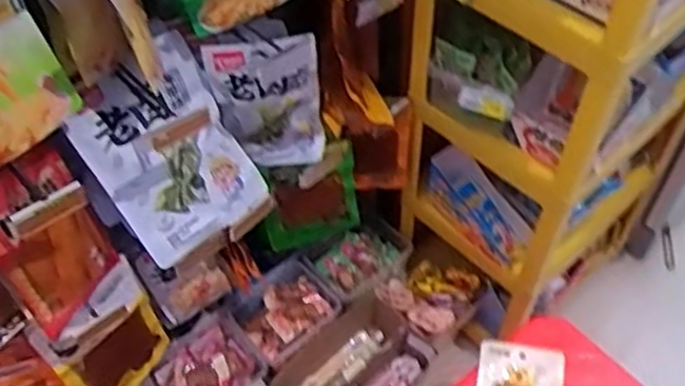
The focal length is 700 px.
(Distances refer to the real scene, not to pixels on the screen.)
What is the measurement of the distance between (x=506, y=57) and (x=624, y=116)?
203 mm

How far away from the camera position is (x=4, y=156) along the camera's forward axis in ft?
2.702

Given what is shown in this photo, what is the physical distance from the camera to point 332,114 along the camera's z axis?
3.977 ft

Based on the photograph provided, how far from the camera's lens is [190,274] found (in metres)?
1.173

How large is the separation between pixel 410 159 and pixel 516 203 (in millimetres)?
220

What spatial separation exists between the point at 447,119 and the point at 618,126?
293 mm

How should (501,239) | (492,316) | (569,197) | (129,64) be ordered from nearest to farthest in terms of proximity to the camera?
1. (129,64)
2. (569,197)
3. (501,239)
4. (492,316)

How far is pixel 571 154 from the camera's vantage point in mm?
1010

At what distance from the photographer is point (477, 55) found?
1159 mm

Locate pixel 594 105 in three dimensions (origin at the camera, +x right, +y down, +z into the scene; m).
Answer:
(0.334, -0.115, 0.925)

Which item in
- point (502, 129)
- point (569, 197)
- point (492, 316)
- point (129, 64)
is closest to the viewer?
point (129, 64)

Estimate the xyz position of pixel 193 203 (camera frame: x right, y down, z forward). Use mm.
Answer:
(-220, 15, 1031)

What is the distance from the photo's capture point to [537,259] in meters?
1.311

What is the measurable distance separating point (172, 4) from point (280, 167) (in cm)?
35.8

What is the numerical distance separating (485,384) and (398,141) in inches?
18.45

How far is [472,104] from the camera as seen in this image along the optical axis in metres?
1.117

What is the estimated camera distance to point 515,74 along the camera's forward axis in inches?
43.83

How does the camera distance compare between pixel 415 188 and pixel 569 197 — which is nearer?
pixel 569 197

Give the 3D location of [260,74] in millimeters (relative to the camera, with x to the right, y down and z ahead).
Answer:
(-115, -167, 982)

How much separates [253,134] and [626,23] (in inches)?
22.71

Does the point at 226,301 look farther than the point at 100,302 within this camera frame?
Yes

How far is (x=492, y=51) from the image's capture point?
1.134m

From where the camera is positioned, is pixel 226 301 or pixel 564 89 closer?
pixel 564 89
